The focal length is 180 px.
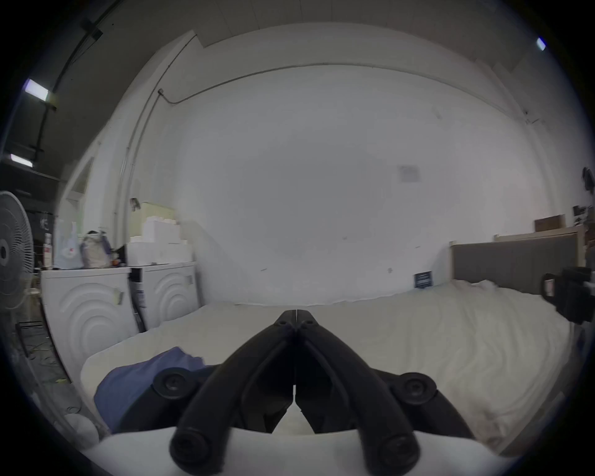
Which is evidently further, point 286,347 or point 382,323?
point 382,323

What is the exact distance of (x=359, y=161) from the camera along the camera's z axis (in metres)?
1.328

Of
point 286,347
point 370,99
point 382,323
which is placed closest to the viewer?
point 286,347

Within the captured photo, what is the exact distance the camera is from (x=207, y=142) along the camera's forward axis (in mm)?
1529

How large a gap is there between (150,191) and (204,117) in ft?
3.592

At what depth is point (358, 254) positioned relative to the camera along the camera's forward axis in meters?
1.276

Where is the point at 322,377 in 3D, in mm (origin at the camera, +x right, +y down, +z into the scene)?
(11, 64, 64)

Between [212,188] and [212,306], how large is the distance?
103.6 centimetres

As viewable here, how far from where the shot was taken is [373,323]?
0.720 m

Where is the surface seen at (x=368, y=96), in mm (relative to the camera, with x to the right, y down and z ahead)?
(749, -1505, 1363)

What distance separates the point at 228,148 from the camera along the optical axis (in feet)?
4.874

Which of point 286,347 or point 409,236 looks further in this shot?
point 409,236

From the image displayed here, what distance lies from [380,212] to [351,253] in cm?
39.6

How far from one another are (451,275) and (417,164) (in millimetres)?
1024

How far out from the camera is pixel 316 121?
1.400 m

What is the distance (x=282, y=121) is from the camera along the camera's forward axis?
4.717 ft

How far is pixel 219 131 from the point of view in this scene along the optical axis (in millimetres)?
1520

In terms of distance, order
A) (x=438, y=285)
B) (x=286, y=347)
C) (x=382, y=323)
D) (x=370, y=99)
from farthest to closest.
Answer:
1. (x=370, y=99)
2. (x=438, y=285)
3. (x=382, y=323)
4. (x=286, y=347)

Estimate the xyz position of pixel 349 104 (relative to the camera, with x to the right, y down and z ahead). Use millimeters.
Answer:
(515, -1340, 1378)

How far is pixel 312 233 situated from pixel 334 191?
0.377 meters

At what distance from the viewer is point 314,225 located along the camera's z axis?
52.51 inches

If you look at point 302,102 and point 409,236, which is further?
point 302,102

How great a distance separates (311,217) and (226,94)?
1933mm
